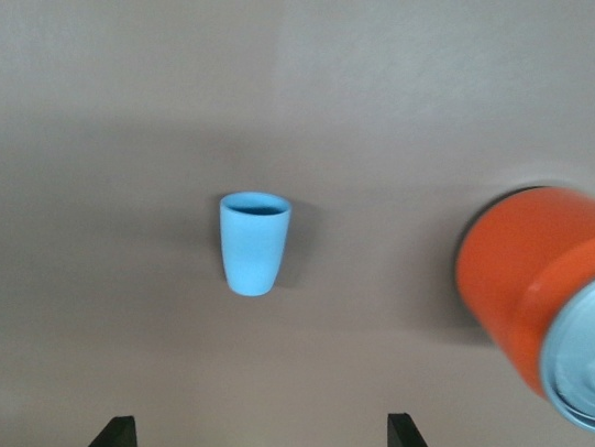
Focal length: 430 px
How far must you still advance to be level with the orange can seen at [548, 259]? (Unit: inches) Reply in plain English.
Along the gripper's pointing direction, the orange can seen at [548, 259] lies ahead of the fingertips by 7.8 inches.

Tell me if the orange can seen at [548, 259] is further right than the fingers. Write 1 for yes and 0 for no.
1

